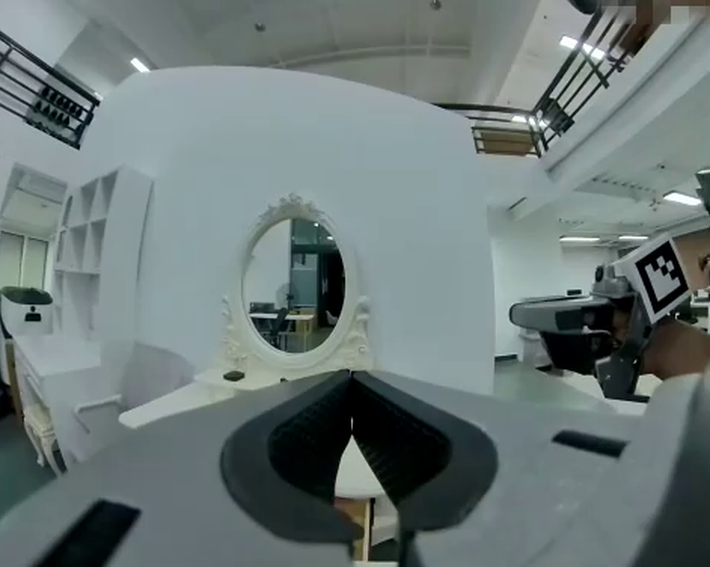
Question: how far away is the tabletop seen at (184, 400) from the camera in this shot
Answer skip if you can't see it.
Answer: approximately 72.7 cm

Question: What's the distance to the surface at (358, 122) from the camera position?
Answer: approximately 93.3 cm

Question: Okay, the surface at (513, 273) versus the surface at (171, 254): which one's closer to the camera?
Answer: the surface at (171, 254)

